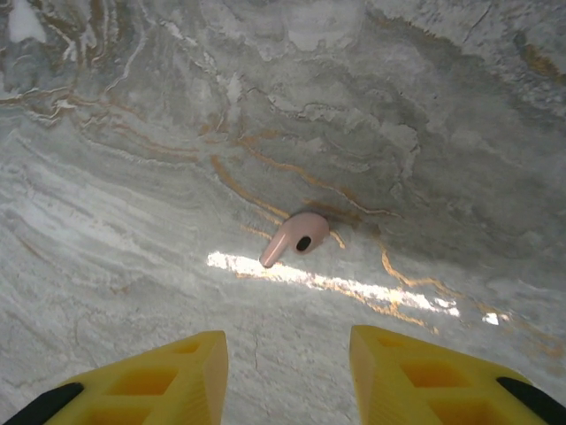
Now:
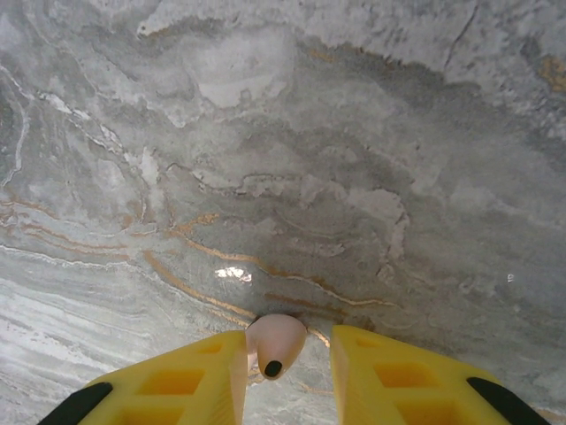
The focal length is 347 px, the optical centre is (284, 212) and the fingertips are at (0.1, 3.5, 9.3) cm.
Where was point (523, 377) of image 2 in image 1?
[480, 280]
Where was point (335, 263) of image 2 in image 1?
[360, 178]
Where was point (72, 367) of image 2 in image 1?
[120, 253]
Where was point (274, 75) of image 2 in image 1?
[345, 32]
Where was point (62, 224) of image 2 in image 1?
[148, 127]
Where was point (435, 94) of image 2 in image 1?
[453, 61]
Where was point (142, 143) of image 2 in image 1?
[234, 69]
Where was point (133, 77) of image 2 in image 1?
[239, 18]
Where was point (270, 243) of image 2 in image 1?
[314, 157]
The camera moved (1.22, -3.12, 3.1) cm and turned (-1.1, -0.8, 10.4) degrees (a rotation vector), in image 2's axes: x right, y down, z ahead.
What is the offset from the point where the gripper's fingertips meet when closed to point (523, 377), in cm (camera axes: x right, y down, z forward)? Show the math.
In image 1: (480, 280)
Lens distortion: small
Corrected for the turn = (480, 280) rotated by (1.1, 0.8, -10.4) degrees = (494, 237)
Shift in y = 237 - 377 = -140 px
Pixels from centre = 237 - 212 = 25 px
Depth = (focal length * move down - pixels from centre * move ahead) / shift = (347 * (-3.12) - 25 * 3.1) / (-140) = (-1082.64 - 77.5) / (-140) = -1160.14 / (-140) = 8.3 cm
Right of the camera = (x - centre x) * depth / focal length = (523 - 284) * 8.3 / 347 = 5.7 cm
Down from the camera = (y - centre y) * depth / focal length = (377 - 212) * 8.3 / 347 = 3.9 cm
From the fingertips = (right, down, depth) - fingertips = (5.7, 3.9, 8.3) - (0.1, 3.5, 9.3) = (5.6, 0.4, -1.0) cm
Between the fingers? no
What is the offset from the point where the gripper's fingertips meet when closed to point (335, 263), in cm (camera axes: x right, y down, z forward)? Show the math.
In image 1: (360, 178)
Lens distortion: small
Corrected for the turn = (360, 178) rotated by (1.1, 0.8, -10.4) degrees = (357, 157)
Shift in y = 157 - 263 = -106 px
Pixels from centre = 157 - 212 = -55 px
Depth = (focal length * move down - pixels from centre * move ahead) / shift = (347 * (-3.12) - (-55) * 3.1) / (-106) = (-1082.64 - (-170.5)) / (-106) = -912.14 / (-106) = 8.6 cm
Right of the camera = (x - centre x) * depth / focal length = (335 - 284) * 8.6 / 347 = 1.3 cm
Down from the camera = (y - centre y) * depth / focal length = (263 - 212) * 8.6 / 347 = 1.3 cm
From the fingertips = (right, down, depth) - fingertips = (1.3, 1.3, 8.6) - (0.1, 3.5, 9.3) = (1.2, -2.2, -0.7) cm
Between the fingers? no
